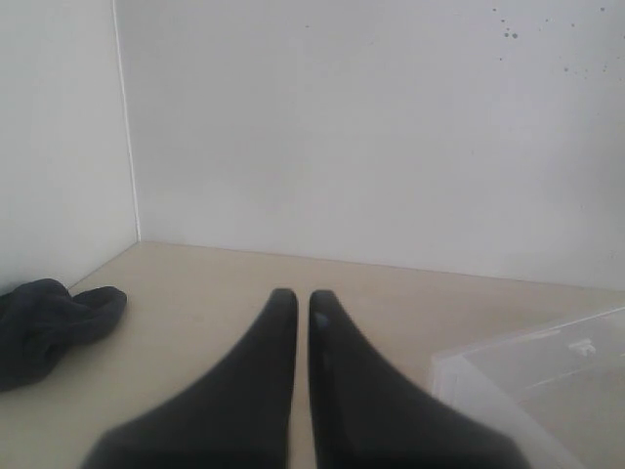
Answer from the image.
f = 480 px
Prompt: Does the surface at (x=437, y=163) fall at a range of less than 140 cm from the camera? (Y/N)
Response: Y.

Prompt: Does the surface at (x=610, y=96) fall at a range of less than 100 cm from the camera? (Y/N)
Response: Y.

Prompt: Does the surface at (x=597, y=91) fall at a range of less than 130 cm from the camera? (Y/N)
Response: Y.

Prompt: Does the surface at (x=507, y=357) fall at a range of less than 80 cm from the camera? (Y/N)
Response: Y.

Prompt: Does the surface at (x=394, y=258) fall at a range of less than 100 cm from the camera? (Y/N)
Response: Y.

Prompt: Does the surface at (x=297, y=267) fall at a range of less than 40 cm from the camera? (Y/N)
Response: N.

